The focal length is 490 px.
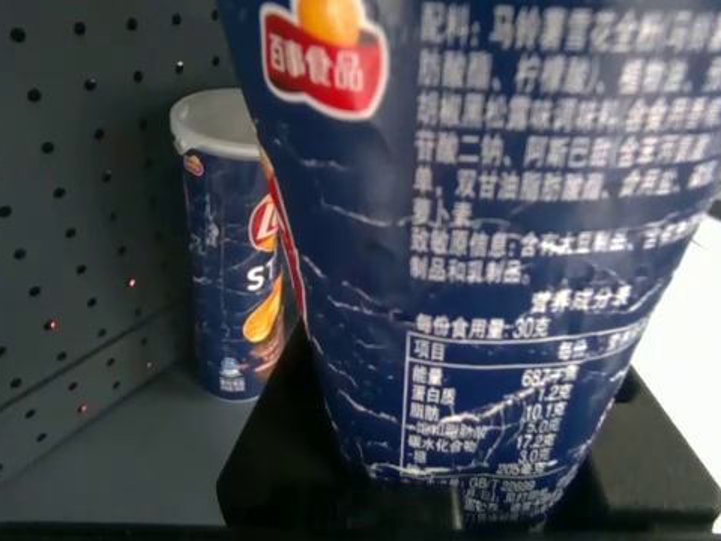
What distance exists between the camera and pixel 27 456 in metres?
0.28

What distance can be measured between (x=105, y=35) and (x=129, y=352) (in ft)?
0.59

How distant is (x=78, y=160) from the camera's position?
23.5 centimetres

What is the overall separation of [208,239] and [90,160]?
2.48 inches

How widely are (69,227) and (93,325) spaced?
64mm

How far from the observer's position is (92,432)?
12.25 inches

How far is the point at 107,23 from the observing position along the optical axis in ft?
0.71

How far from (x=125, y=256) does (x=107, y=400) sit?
0.10 m

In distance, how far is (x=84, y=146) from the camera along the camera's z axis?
23.5 centimetres

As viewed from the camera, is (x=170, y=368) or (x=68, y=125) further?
(x=170, y=368)

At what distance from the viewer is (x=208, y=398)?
0.35 meters

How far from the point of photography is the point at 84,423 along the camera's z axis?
1.012 ft

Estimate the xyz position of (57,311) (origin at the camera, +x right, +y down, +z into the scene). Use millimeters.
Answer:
(-154, 21, 262)

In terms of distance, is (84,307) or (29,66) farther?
(84,307)

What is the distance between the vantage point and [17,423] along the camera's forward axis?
0.886ft

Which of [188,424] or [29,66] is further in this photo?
[188,424]

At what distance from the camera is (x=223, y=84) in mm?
278

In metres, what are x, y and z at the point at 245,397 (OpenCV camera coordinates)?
(-0.078, 0.088, 0.344)

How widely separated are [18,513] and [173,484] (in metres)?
0.08

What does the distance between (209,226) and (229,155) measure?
0.04 meters

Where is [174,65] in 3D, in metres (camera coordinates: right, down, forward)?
(-0.091, -0.102, 0.252)
